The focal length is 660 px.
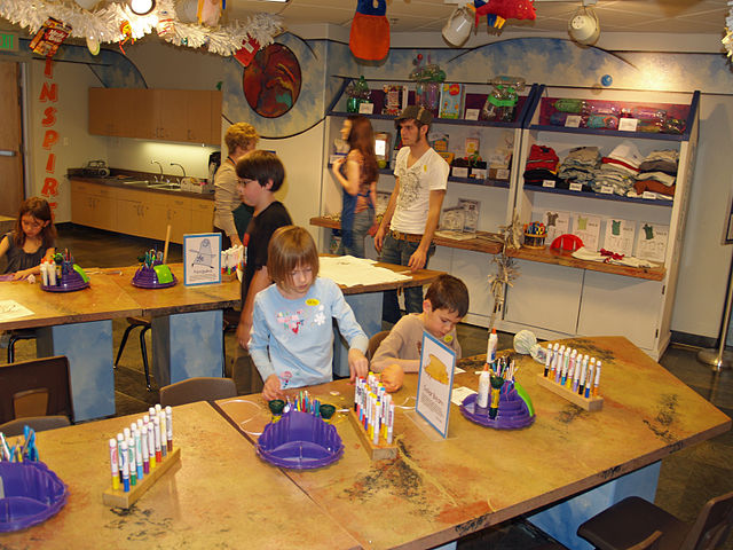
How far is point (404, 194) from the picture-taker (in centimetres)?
487

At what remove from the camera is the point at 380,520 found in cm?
174

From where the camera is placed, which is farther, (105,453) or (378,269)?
(378,269)

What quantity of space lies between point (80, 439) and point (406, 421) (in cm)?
107

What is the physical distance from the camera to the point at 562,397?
8.77 ft

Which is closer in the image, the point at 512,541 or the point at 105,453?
the point at 105,453

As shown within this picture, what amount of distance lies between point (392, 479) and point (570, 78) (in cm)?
491

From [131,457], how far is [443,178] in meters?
3.33

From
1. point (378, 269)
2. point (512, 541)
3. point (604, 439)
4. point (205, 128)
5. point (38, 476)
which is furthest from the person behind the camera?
point (205, 128)

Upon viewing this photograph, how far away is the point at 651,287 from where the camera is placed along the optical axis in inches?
213

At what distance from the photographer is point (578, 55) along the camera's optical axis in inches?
229

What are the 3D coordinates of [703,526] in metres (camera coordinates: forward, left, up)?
(1.94, -0.99, -0.74)

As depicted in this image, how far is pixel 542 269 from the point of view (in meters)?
5.87

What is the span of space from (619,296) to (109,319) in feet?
13.3

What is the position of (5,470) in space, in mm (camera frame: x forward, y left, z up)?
(1670, 917, -495)

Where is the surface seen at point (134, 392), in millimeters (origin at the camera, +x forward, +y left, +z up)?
(4375, 1541, -780)

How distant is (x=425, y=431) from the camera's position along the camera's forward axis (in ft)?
7.43

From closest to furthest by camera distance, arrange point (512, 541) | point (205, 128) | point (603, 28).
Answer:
1. point (512, 541)
2. point (603, 28)
3. point (205, 128)

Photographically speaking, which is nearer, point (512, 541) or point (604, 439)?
point (604, 439)

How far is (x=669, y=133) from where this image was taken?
17.2 feet

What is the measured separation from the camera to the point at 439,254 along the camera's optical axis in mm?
6324

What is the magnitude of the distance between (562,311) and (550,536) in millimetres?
3116

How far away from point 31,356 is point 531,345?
3.72m
